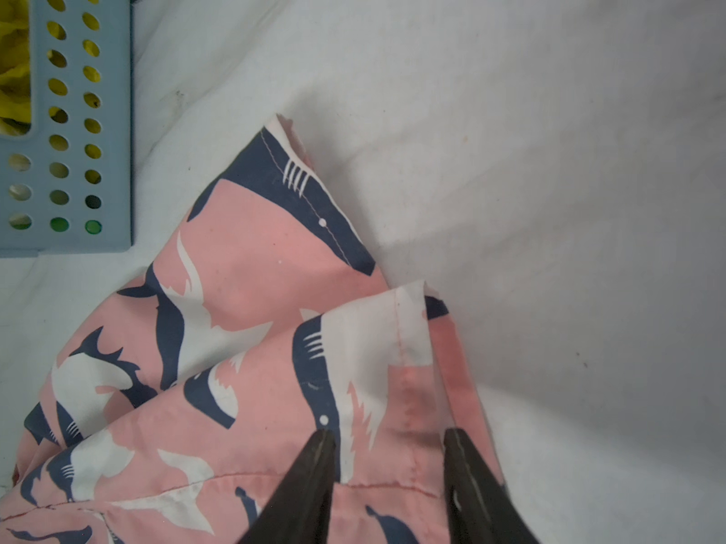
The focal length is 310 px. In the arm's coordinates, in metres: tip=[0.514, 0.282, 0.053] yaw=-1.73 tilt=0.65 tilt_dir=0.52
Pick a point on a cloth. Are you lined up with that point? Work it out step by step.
Cloth: pixel (274, 322)
Going straight down, the gripper lands at: (426, 409)
Error right in the picture ≈ -0.072 m
Error up in the picture ≈ 0.029 m
Picture right, in the arm's axes = (cos(yaw), sin(yaw)) = (cos(-1.73), sin(-1.73)) = (-0.159, -0.987)
Picture up, in the arm's axes = (-sin(yaw), cos(yaw)) = (0.987, -0.159)
Move = error right * picture right + error up * picture up = -0.072 * (-0.159, -0.987) + 0.029 * (0.987, -0.159) = (0.040, 0.066) m
Target = tip + move = (0.514, 0.282) + (0.040, 0.066) = (0.554, 0.348) m
Distance to move = sqrt(0.040^2 + 0.066^2) = 0.077 m
Lined up (within 0.02 m)? 0.077 >= 0.02, so no
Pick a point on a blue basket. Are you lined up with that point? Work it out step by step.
Blue basket: pixel (53, 205)
Going straight down, the gripper lands at: (426, 409)
Error right in the picture ≈ -0.205 m
Error up in the picture ≈ 0.087 m
Picture right, in the arm's axes = (cos(yaw), sin(yaw)) = (cos(-1.73), sin(-1.73)) = (-0.159, -0.987)
Picture up, in the arm's axes = (-sin(yaw), cos(yaw)) = (0.987, -0.159)
Move = error right * picture right + error up * picture up = -0.205 * (-0.159, -0.987) + 0.087 * (0.987, -0.159) = (0.118, 0.189) m
Target = tip + move = (0.514, 0.282) + (0.118, 0.189) = (0.632, 0.471) m
Distance to move = sqrt(0.118^2 + 0.189^2) = 0.223 m
Lined up (within 0.02 m)? 0.223 >= 0.02, so no
